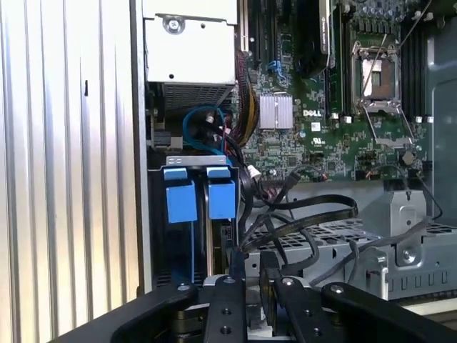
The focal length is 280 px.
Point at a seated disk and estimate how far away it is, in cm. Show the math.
Location: (221, 197)
Opposite edges: (220, 166), (223, 218)
Apparent size = sqrt((223 - 220)^2 + (218 - 166)^2) = 52 px
Actual size ≈ 3.8 cm
Depth = focal length * actual size / apparent size = 280 * 3.8 / 52 = 20.5 cm
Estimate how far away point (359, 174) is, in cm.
38.7
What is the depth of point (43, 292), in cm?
32.5
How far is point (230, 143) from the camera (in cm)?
27.2
